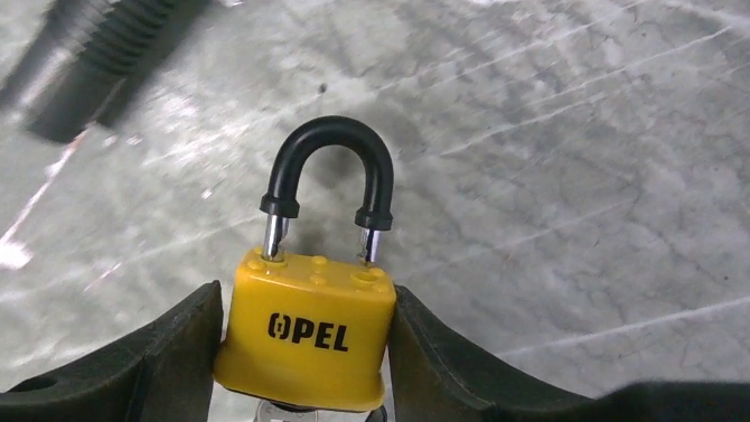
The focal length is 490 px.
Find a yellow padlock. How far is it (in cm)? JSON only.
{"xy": [299, 358], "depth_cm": 12.3}
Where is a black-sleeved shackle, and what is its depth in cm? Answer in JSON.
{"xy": [333, 130], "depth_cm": 12.3}
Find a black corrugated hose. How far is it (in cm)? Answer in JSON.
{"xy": [114, 3], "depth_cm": 12.2}
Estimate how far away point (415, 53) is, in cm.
13.6
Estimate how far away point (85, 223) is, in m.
0.172
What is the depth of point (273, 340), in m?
0.123
